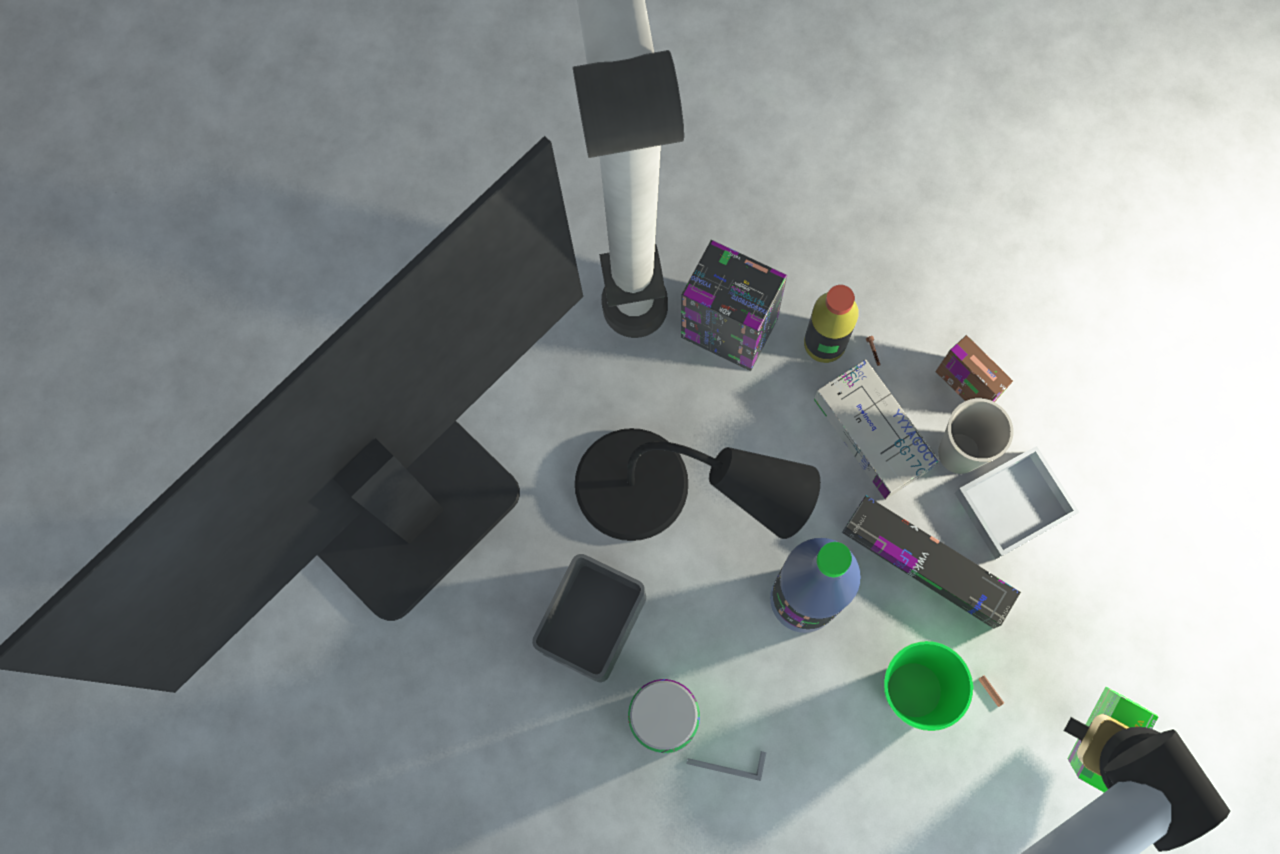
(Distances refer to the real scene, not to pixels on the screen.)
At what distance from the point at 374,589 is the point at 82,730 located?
0.36m

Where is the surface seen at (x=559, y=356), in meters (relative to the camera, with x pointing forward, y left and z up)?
(1.531, 0.096, 0.084)

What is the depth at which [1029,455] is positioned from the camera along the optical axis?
1469 millimetres

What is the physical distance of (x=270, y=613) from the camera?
146.4 centimetres

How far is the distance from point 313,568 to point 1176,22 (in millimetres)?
1250

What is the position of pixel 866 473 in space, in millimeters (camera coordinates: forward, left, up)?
(1483, -260, -53)

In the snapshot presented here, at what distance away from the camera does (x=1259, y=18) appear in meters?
1.61

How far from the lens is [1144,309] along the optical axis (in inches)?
59.98

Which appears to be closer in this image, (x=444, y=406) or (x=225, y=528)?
(x=225, y=528)

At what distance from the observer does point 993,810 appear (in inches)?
54.63

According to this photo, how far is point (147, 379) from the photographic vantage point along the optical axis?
60.58 inches

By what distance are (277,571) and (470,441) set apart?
299mm

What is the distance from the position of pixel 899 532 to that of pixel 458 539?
0.50m

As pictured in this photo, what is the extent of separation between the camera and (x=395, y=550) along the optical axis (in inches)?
57.79

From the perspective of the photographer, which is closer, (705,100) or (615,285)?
(615,285)

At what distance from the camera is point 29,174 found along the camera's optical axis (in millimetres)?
1611
